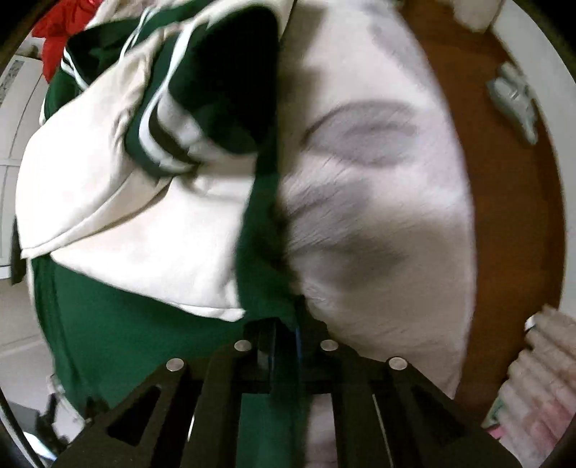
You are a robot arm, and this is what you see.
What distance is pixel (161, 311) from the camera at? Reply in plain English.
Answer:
From where the picture was taken, pixel (161, 311) is about 0.107 metres away.
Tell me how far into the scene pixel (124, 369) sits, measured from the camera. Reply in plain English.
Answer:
The z-distance from the camera to pixel (124, 369) is 0.102 metres.
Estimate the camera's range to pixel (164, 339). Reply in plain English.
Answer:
From the viewpoint of this photo, pixel (164, 339) is 0.105 metres away.
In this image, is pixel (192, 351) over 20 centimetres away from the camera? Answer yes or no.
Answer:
No.
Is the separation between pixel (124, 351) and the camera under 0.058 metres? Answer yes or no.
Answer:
No.
